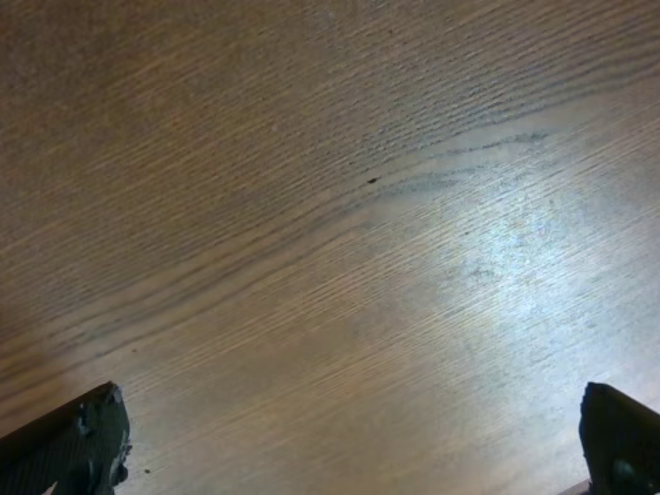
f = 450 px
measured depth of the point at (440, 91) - 7.8 inches
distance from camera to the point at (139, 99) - 6.9 inches
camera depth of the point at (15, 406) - 8.9 inches
